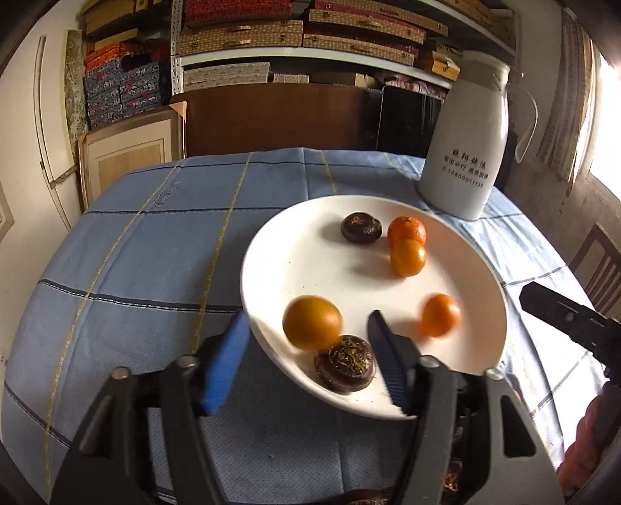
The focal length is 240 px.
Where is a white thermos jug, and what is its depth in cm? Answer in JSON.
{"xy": [464, 156], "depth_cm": 29.1}
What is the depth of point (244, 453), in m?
0.113
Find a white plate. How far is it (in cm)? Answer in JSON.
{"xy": [300, 253], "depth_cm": 24.4}
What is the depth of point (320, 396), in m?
0.117
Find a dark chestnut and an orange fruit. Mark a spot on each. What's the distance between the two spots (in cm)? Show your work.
Dark chestnut: pixel (361, 228), depth: about 25.7 cm
Orange fruit: pixel (408, 256), depth: about 21.4 cm
Offset in the image plane: about 4.8 cm
Depth offset = 25.7 - 21.4 = 4.3 cm
Distance = sqrt(offset in the image plane^2 + depth offset^2) = sqrt(4.8^2 + 4.3^2) = 6.4 cm
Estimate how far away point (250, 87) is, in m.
0.824
